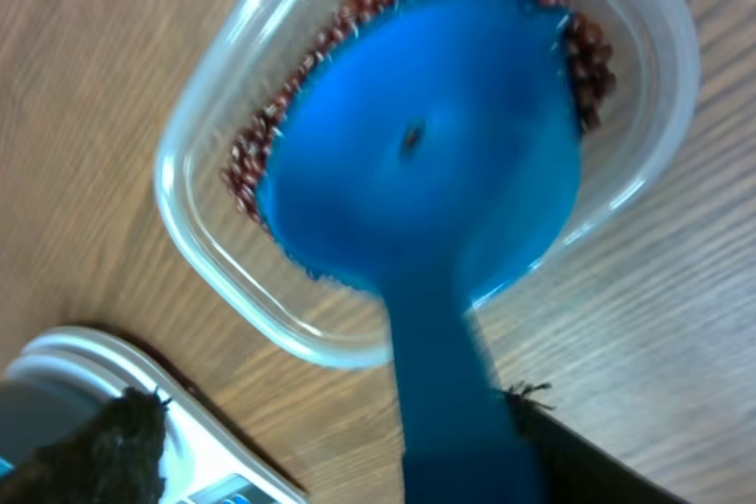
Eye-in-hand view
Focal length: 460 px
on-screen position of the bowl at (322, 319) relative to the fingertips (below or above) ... Above.
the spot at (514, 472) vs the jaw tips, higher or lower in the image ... Lower.
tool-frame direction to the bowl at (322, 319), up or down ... Down.
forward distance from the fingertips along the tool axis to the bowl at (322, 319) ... 6 inches.
